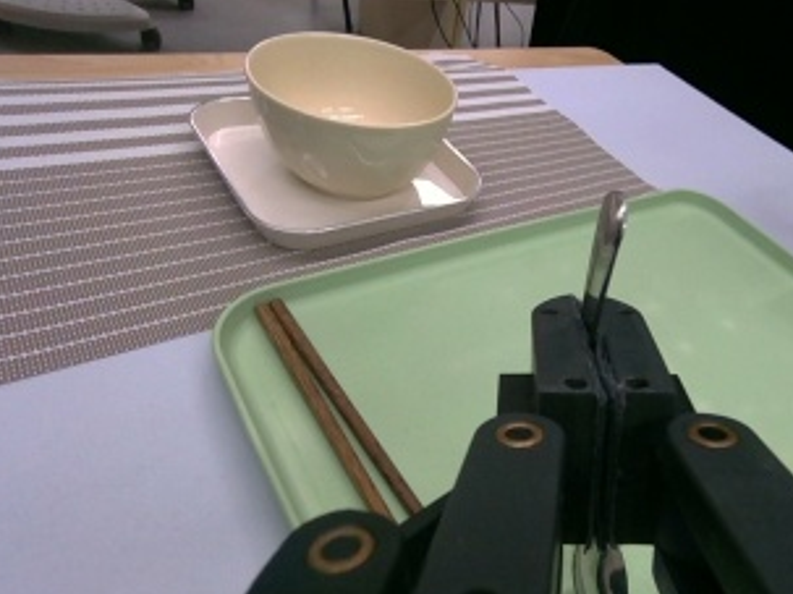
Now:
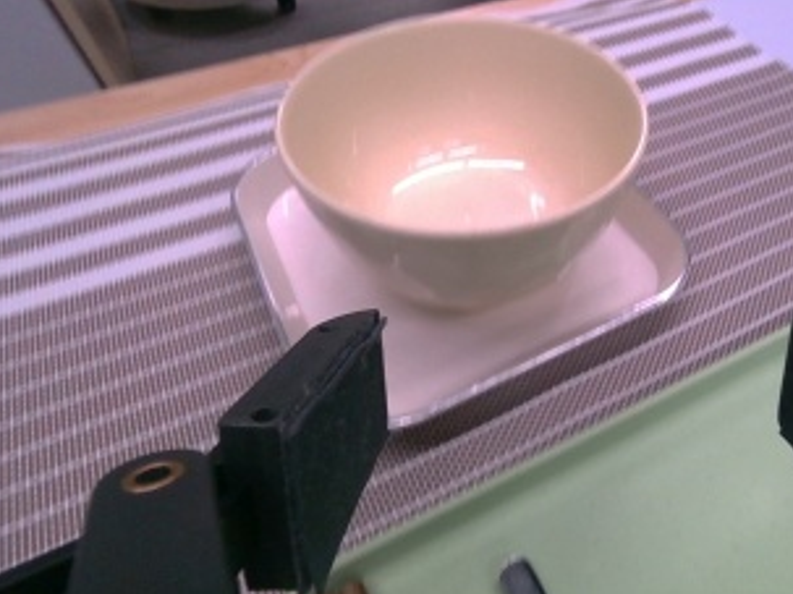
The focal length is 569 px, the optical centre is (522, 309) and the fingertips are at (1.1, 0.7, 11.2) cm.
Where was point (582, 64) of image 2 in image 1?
[421, 69]
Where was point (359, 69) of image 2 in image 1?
[287, 51]
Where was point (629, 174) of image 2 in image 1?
[441, 114]
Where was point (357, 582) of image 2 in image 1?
[280, 300]
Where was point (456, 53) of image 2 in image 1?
[346, 55]
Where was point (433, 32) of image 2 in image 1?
[333, 41]
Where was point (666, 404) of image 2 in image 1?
[458, 245]
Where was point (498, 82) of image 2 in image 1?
[371, 76]
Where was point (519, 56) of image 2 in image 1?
[385, 62]
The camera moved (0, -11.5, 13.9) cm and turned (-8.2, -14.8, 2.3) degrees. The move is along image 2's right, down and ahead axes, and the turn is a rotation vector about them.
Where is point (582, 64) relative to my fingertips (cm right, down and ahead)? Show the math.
Match in image 1: (421, 69)
Lens distortion: small
With the camera's turn undone = (421, 69) rotated by (8.2, 14.8, -2.3) degrees = (556, -28)
Disparity in y = -28 - 64 = -92 px
Pixels from centre = -28 - 309 = -337 px
Depth = (focal length * move down - pixels from centre * move ahead) / disparity = (569 * (-11.5) - (-337) * 13.9) / (-92) = (-6543.5 - (-4684.3)) / (-92) = -1859.2 / (-92) = 20.2 cm
Right of the camera = (x - centre x) * depth / focal length = (582 - 522) * 20.2 / 569 = 2.1 cm
Down from the camera = (y - centre y) * depth / focal length = (64 - 309) * 20.2 / 569 = -8.7 cm
Offset = (right, down, depth) - fingertips = (2.1, -8.7, 20.2) - (1.1, 0.7, 11.2) = (1.0, -9.4, 9.0) cm
If I closed now, would that point be between the fingertips? no
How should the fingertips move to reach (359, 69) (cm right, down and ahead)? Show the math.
Match in image 1: (287, 51)
Lens distortion: small
With the camera's turn undone = (287, 51) rotated by (8.2, 14.8, -2.3) degrees = (423, -24)
Disparity in y = -24 - 69 = -93 px
Pixels from centre = -24 - 309 = -333 px
Depth = (focal length * move down - pixels from centre * move ahead) / disparity = (569 * (-11.5) - (-333) * 13.9) / (-93) = (-6543.5 - (-4628.7)) / (-93) = -1914.8 / (-93) = 20.6 cm
Right of the camera = (x - centre x) * depth / focal length = (359 - 522) * 20.6 / 569 = -5.9 cm
Down from the camera = (y - centre y) * depth / focal length = (69 - 309) * 20.6 / 569 = -8.7 cm
Offset = (right, down, depth) - fingertips = (-5.9, -8.7, 20.6) - (1.1, 0.7, 11.2) = (-7.0, -9.4, 9.4) cm
If I closed now, would that point be between the fingertips? no
